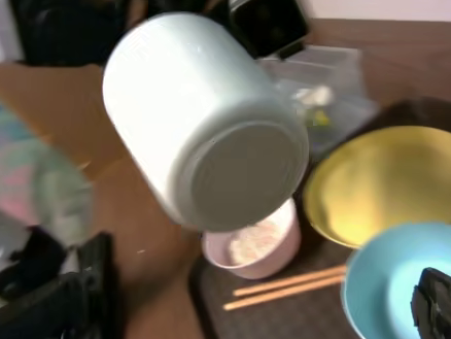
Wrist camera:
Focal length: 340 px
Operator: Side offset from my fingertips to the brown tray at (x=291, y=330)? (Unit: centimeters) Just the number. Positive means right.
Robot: 4.6
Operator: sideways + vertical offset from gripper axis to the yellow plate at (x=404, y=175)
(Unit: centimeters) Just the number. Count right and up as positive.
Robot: (18.7, -9.0)
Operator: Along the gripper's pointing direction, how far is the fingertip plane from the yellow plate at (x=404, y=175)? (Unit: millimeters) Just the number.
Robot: 288
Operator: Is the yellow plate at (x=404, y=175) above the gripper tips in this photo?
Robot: yes
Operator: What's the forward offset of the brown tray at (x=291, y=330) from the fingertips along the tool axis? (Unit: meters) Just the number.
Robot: 0.164
